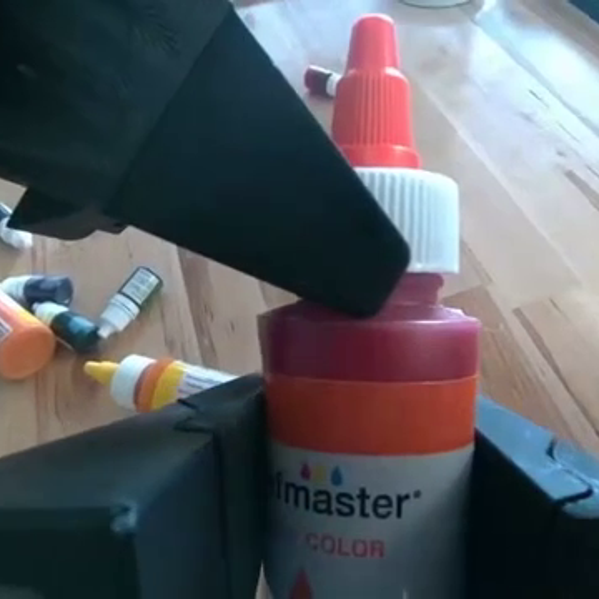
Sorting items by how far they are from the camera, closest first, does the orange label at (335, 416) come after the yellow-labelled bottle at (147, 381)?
no

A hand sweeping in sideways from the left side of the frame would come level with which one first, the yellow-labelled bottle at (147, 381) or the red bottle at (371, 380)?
the yellow-labelled bottle

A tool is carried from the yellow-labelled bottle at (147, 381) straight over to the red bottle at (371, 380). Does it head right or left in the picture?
right

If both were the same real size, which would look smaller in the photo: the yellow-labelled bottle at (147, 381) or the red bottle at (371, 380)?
the yellow-labelled bottle

